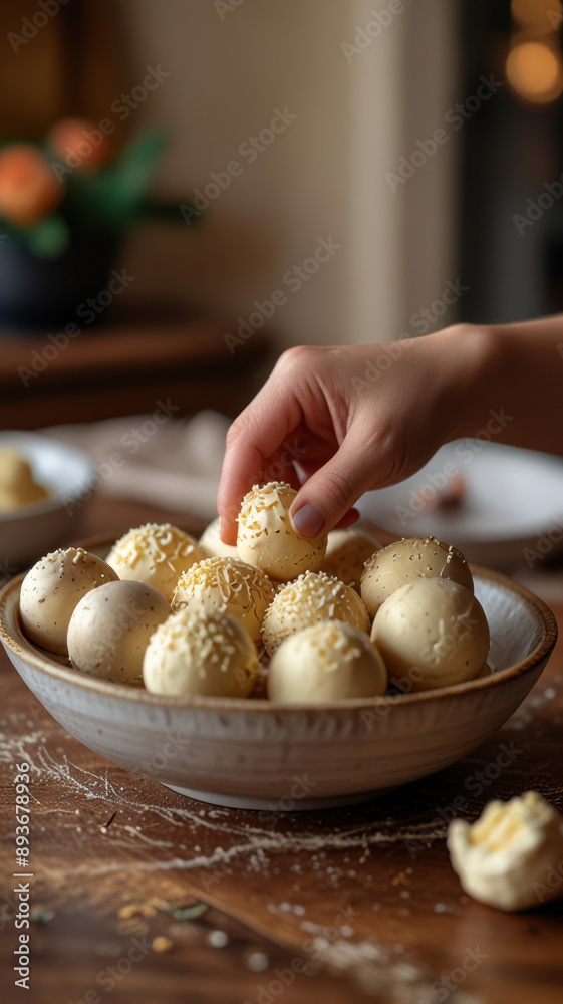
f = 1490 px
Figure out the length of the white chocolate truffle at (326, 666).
4.8 cm
